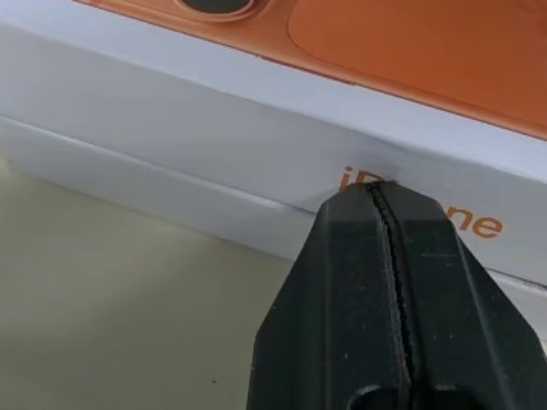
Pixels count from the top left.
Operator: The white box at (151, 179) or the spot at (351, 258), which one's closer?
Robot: spot at (351, 258)
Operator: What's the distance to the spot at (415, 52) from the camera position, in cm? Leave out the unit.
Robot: 10.1
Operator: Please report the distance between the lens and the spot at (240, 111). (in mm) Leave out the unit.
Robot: 94
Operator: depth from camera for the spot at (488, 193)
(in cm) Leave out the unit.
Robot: 9.1
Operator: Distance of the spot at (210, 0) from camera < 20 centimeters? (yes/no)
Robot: Yes
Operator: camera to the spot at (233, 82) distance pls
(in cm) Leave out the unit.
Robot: 9.3
